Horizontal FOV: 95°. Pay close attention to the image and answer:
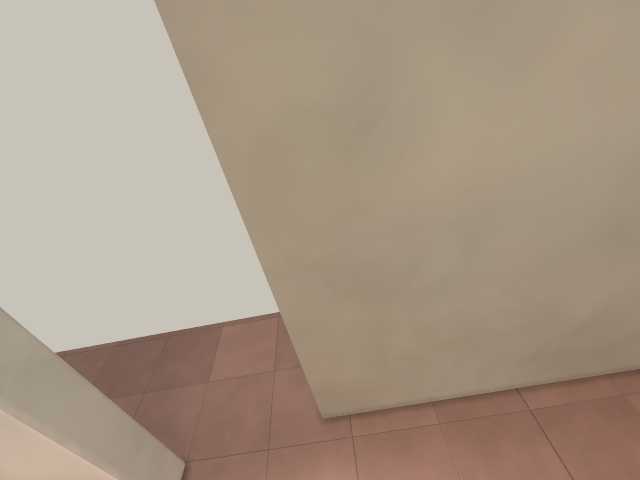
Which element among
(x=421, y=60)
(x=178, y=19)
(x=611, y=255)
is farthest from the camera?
(x=611, y=255)

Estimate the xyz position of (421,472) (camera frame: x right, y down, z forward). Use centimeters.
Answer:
(46.7, 107.1, 135.9)

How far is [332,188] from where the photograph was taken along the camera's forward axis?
2.800 ft

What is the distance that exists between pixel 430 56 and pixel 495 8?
5.99 inches

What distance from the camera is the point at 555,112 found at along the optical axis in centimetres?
76.9

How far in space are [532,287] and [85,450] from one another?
1.749 m

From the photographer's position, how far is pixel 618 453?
1281mm

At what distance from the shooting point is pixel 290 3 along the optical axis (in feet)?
2.009

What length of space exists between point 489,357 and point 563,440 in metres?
0.487

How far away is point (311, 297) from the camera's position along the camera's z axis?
109.7 centimetres

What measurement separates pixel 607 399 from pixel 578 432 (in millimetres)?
254

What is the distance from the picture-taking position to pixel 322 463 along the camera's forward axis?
4.795 ft

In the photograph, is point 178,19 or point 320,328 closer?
point 178,19

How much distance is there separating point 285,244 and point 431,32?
2.189ft

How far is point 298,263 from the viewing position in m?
1.002

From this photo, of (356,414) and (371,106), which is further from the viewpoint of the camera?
(356,414)

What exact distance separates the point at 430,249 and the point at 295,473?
1.300 metres

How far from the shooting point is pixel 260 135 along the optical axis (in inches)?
29.85

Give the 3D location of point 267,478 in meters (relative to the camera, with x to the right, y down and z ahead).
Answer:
(-0.259, 1.176, 1.455)

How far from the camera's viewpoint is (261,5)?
0.612 m

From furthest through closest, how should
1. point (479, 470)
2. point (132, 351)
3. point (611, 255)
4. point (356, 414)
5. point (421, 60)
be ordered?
1. point (132, 351)
2. point (356, 414)
3. point (479, 470)
4. point (611, 255)
5. point (421, 60)

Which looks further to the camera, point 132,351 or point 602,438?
point 132,351

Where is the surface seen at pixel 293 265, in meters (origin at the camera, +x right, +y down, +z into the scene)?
(-0.090, 0.087, 1.006)
